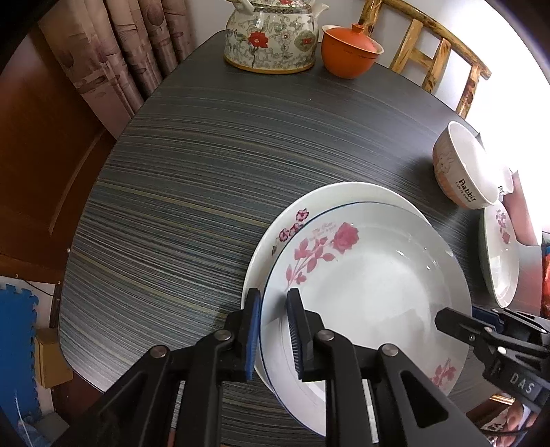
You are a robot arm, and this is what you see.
**Question:** If I'm looking through this camera, how far away is pixel (370, 266)?
**Answer:** around 14.9cm

**Question:** Not the pixel distance, the real one: how far is pixel (211, 102) from pixel (101, 171)?
**Answer:** around 14.7cm

**Question:** Out of pixel (374, 281) and pixel (350, 74), which is closer in?
**Answer:** pixel (374, 281)

**Question:** Given pixel (399, 261) and pixel (211, 102), return the one closer to the camera.
**Answer:** pixel (399, 261)

**Question:** Does pixel (101, 171) lie beyond 9cm of the camera?
**Answer:** yes

**Question:** How far away does pixel (168, 269) sit from the point where this was shot?
**Answer:** around 15.6cm

